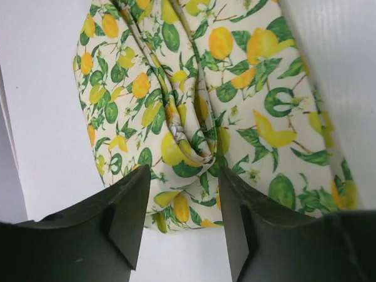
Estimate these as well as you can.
- How far is the surface at (317,79) from me, looking through this camera? Measure in meters.
- 0.140 m
- Can you tell me whether the surface at (323,98) or the skirt @ (197,102) is closer to the camera?
- the surface at (323,98)
- What distance is the surface at (329,53) from the camera at? Measure in meters.
- 0.135 m
- If you measured from the camera, would the surface at (164,84) or the surface at (247,17) be closer?
- the surface at (247,17)
